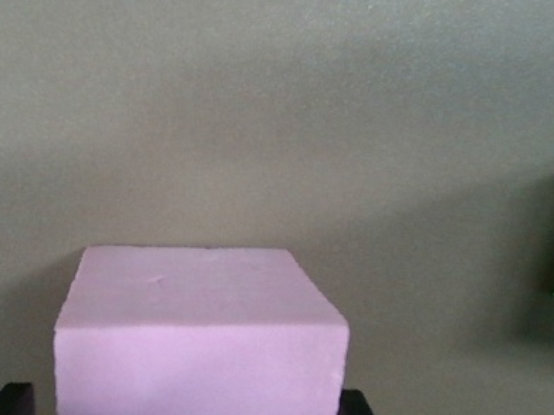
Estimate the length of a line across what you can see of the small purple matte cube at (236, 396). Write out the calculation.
Actual size ≈ 6.0 cm
Edge pixels: (57, 396), (338, 396)
Size in the image = 338 - 57 = 281 px
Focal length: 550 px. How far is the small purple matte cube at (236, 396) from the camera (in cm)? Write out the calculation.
Distance from the camera = focal length * actual size / size in the image = 550 * 6.0 / 281 = 11.7 cm
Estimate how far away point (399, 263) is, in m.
0.182
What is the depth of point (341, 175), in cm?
17.3
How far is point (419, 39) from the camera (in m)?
0.167
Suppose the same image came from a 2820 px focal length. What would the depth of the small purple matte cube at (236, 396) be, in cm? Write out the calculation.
Distance from the camera = focal length * actual size / size in the image = 2820 * 6.0 / 281 = 60.2 cm
